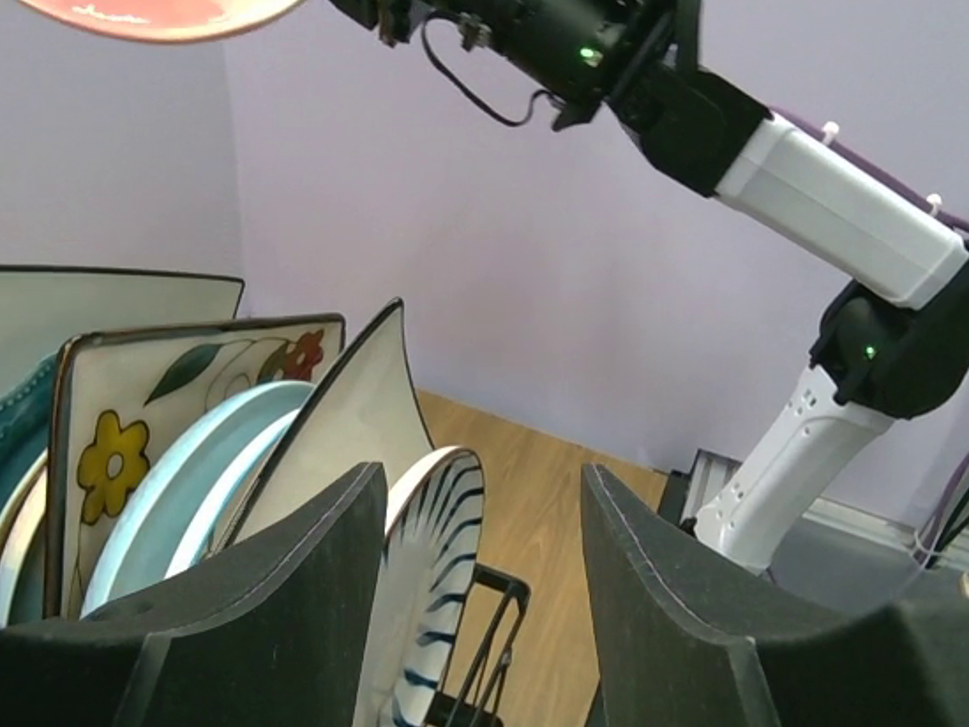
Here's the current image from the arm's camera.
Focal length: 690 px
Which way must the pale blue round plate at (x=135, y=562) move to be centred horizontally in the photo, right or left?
right
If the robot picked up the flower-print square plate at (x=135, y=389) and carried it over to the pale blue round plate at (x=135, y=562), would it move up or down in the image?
down
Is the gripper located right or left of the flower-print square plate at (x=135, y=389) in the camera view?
right
